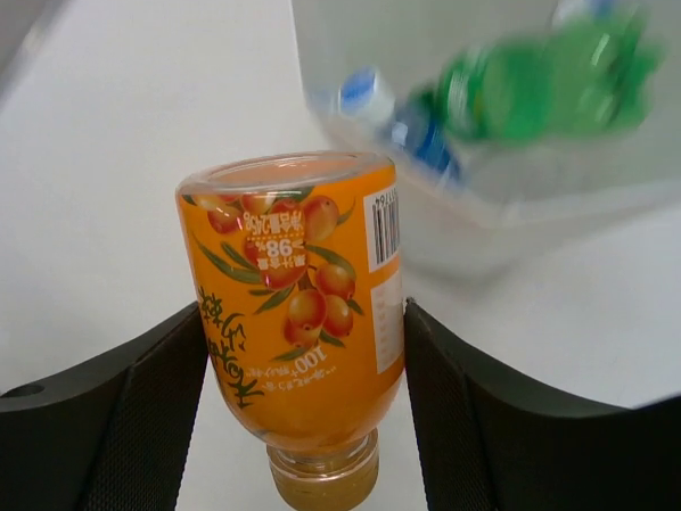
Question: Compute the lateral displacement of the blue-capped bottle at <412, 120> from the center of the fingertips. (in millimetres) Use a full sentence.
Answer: The off-center distance of the blue-capped bottle at <412, 120> from the gripper centerline is 62 millimetres to the right.

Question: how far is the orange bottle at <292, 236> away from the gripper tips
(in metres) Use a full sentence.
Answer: Right now, the orange bottle at <292, 236> is 0.052 metres from the gripper tips.

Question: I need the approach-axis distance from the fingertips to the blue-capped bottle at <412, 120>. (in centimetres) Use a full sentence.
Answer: The along-axis distance from the fingertips to the blue-capped bottle at <412, 120> works out to 17.6 centimetres.

